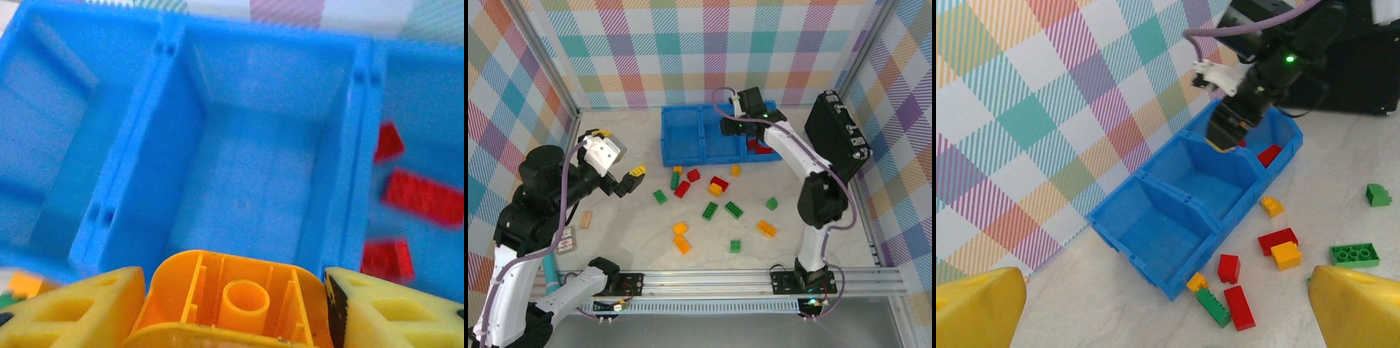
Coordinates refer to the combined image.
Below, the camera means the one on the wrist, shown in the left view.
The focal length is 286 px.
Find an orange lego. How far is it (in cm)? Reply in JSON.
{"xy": [232, 297], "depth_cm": 8.6}
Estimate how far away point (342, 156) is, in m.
0.178
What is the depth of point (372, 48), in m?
0.199
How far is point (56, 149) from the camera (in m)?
0.321
